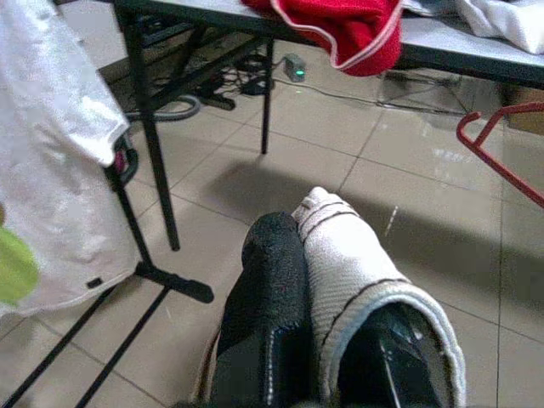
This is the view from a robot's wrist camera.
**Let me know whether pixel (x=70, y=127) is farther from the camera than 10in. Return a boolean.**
true

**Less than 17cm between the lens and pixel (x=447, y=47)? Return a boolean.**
false

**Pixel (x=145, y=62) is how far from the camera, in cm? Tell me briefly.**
Relative to the camera, pixel (x=145, y=62) sits at a depth of 66.2cm.

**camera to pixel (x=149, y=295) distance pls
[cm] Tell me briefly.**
Measured from the camera, pixel (x=149, y=295) is 92.6cm away.

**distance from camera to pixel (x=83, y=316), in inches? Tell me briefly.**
Relative to the camera, pixel (x=83, y=316) sits at a depth of 34.5in.

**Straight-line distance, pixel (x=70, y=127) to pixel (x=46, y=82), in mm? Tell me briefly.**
As the crow flies, pixel (x=70, y=127) to pixel (x=46, y=82) is 61mm.

